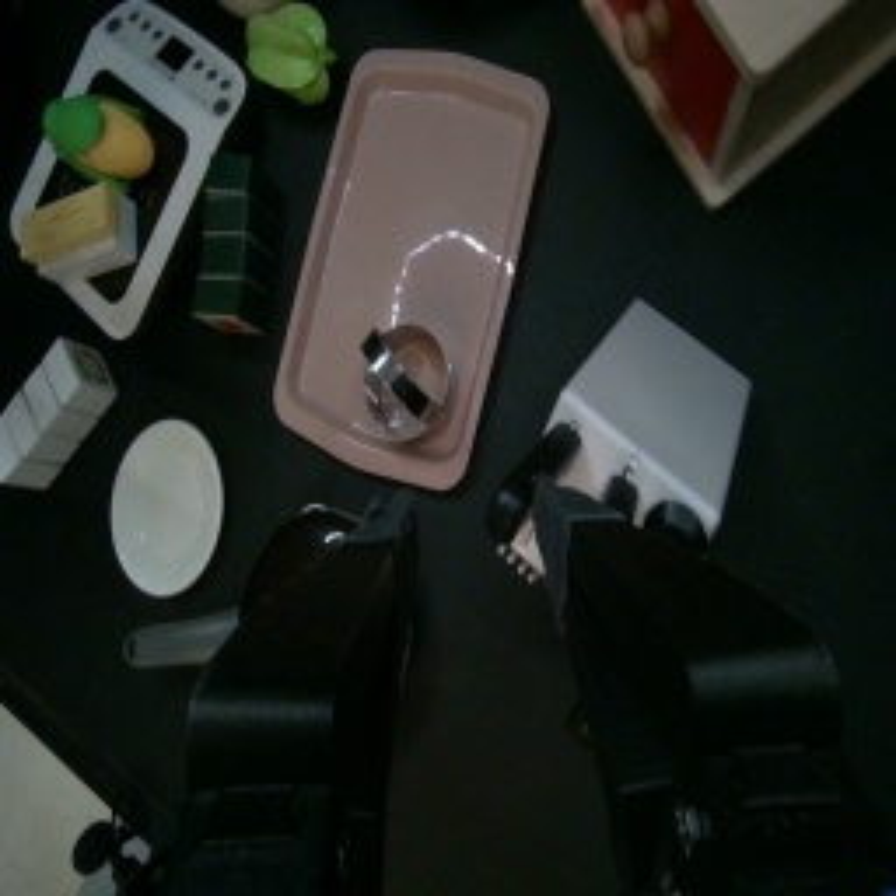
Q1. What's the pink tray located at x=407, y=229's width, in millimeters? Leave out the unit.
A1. 147

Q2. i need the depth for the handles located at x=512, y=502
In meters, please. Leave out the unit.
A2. 0.172

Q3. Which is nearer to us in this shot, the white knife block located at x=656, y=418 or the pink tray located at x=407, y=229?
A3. white knife block

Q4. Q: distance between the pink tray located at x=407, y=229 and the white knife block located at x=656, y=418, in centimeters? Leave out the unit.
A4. 22.3

